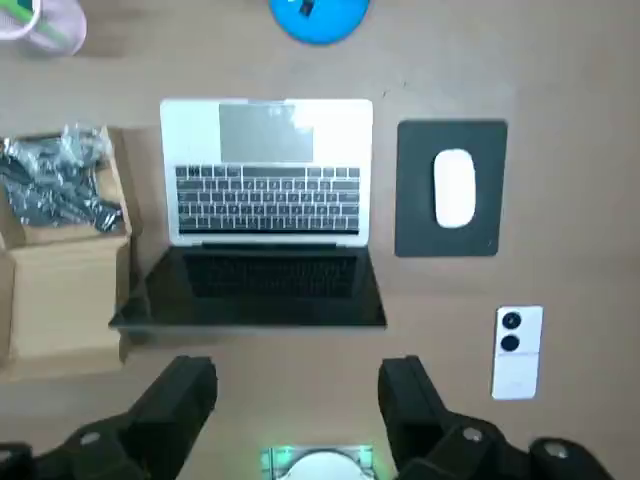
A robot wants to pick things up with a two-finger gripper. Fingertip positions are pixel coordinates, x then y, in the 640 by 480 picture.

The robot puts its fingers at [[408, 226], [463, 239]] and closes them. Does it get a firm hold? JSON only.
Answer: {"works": false, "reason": "misses"}

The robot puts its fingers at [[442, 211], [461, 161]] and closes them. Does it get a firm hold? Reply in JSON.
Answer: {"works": false, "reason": "too_narrow"}

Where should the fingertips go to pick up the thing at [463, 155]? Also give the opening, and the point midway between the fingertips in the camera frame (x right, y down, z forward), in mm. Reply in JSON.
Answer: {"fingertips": [[426, 190], [476, 186]], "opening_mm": 76, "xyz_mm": [193, -84, 579]}

